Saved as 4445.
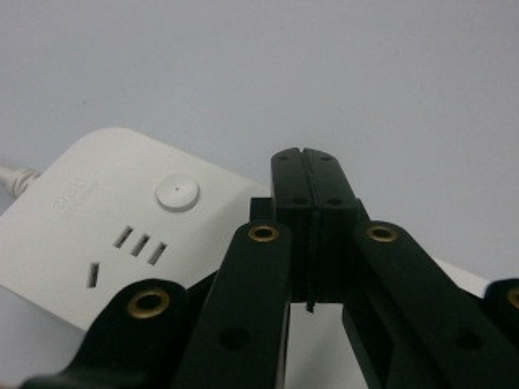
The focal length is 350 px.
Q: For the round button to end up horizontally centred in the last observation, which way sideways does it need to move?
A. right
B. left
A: A
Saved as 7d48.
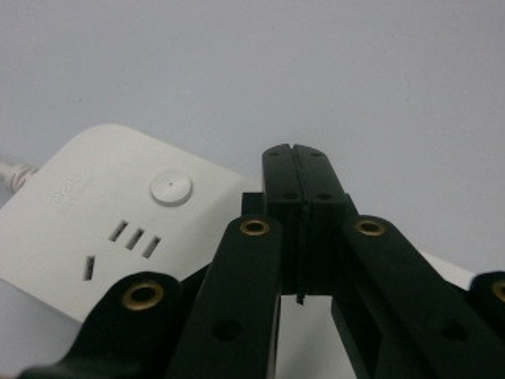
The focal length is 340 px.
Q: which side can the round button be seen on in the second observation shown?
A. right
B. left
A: B
